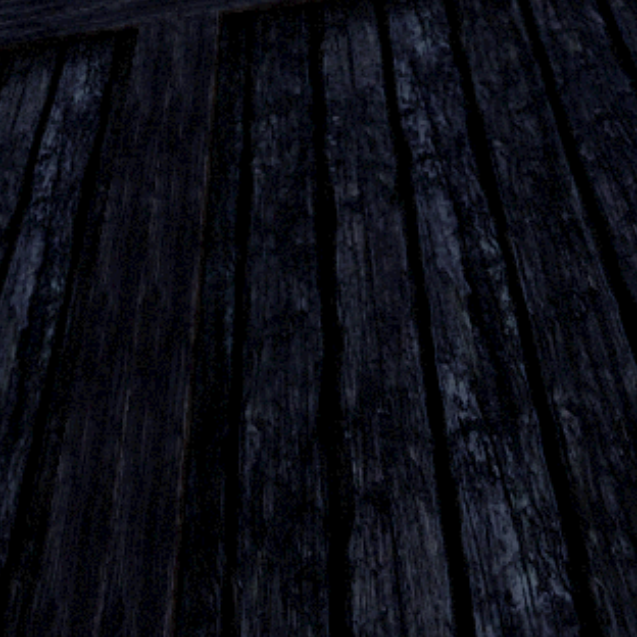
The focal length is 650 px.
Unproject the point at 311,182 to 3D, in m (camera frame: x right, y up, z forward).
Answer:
(-0.03, 0.40, 1.90)

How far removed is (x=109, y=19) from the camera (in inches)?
93.8

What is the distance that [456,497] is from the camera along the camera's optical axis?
1.42 m

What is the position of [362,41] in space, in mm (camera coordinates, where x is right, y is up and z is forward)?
(139, 929, 2197)

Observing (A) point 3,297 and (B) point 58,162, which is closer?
(A) point 3,297

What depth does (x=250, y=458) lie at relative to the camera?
149 centimetres

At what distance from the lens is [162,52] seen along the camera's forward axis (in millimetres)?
2243

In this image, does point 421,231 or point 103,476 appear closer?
point 103,476

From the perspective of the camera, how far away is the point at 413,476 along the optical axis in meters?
1.44

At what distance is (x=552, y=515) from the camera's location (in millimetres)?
1379

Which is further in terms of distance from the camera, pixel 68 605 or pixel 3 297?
pixel 3 297

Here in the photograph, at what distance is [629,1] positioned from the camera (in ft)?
7.06

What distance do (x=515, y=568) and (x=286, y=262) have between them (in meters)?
0.90

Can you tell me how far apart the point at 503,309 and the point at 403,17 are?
46.6 inches

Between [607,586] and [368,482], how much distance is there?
1.56ft

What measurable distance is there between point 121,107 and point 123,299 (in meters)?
0.83

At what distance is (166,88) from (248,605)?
1619 millimetres

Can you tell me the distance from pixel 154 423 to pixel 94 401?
0.57 ft

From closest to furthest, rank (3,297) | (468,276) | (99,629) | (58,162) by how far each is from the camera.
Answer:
(99,629)
(468,276)
(3,297)
(58,162)

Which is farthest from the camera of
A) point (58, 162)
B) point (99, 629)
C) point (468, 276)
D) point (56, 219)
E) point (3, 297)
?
point (58, 162)

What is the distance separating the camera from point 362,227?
180 centimetres

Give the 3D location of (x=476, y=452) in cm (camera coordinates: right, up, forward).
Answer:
(33, -29, 146)

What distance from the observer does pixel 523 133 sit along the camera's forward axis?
1911 millimetres
